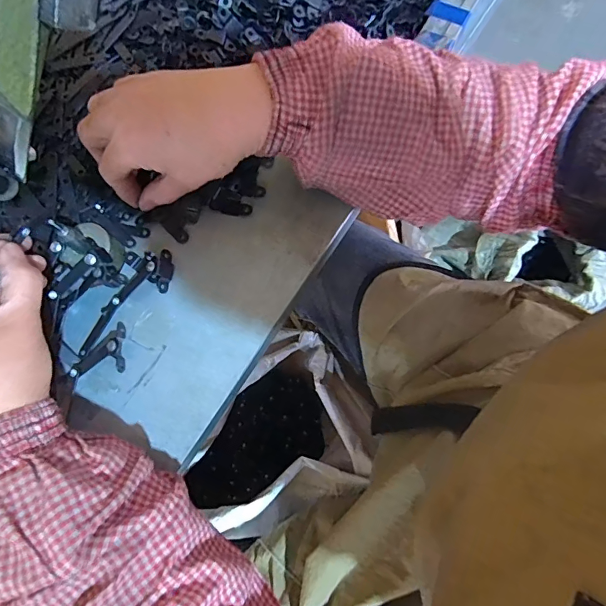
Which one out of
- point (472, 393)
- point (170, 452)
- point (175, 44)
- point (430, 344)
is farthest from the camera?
point (430, 344)

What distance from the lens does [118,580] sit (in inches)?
8.91

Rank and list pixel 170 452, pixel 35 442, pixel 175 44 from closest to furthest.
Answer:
pixel 35 442 < pixel 170 452 < pixel 175 44

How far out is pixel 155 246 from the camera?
1.120ft

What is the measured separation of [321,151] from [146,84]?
0.397 ft

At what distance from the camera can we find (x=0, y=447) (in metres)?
0.226

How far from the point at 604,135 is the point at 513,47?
1.502 m

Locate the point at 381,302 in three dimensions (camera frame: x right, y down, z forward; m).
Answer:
(0.090, -0.001, 0.518)

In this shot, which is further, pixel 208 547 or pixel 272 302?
pixel 272 302

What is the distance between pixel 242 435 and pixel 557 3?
1672 millimetres

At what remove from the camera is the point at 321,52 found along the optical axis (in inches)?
10.45

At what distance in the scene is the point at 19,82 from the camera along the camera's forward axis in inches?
6.90

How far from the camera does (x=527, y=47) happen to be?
1.490 m

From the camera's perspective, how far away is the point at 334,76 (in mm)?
257

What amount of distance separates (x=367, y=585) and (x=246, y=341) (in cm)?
29.0

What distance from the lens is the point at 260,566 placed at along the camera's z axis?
0.532m

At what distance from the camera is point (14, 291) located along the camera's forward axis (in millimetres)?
248

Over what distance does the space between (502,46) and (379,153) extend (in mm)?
1512

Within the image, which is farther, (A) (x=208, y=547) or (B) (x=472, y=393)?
(B) (x=472, y=393)

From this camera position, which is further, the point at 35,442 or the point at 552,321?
the point at 552,321

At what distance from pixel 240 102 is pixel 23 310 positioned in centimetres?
17.9

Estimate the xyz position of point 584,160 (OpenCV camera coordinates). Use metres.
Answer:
(0.170, -0.086, 0.275)

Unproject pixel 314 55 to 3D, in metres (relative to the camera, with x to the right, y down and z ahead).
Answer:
(0.006, -0.150, 0.265)
